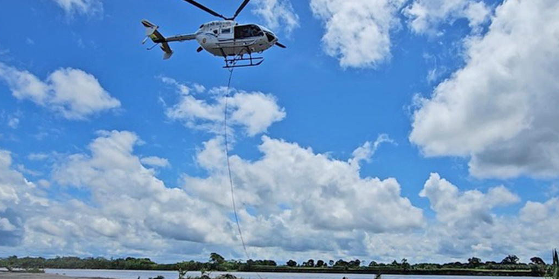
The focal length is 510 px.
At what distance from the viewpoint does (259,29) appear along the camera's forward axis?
26.4 metres

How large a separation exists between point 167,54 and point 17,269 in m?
65.2

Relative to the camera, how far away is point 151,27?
100ft

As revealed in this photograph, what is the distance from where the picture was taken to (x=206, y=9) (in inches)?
1079

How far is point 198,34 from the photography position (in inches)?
1106

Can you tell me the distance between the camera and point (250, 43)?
87.0 feet

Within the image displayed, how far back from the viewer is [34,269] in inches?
3039

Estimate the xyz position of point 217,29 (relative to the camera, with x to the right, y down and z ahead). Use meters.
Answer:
(-3.24, -5.78, 27.10)

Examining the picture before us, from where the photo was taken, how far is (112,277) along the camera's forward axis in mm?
69387

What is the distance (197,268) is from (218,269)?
1908cm

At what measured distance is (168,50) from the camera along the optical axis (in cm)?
3050

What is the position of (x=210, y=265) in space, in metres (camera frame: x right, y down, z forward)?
(-9.10, 16.50, 68.11)

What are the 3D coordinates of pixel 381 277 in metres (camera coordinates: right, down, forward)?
(6.95, 9.43, 34.93)

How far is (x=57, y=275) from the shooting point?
206ft
